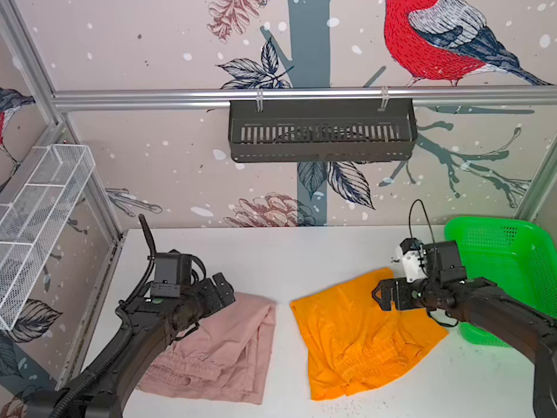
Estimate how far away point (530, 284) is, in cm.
108.9
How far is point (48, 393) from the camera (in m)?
0.456
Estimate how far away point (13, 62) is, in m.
0.850
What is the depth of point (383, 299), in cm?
87.0
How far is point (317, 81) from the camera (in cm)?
95.9
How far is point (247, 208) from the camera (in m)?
1.221
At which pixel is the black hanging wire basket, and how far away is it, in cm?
(275, 134), 107.6 cm
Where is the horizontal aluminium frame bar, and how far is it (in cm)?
(65, 98), 92.9 cm
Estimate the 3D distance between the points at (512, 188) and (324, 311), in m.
0.648
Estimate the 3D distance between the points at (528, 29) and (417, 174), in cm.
39.6
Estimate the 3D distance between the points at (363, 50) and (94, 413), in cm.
84.6
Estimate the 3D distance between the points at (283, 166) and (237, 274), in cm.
31.8
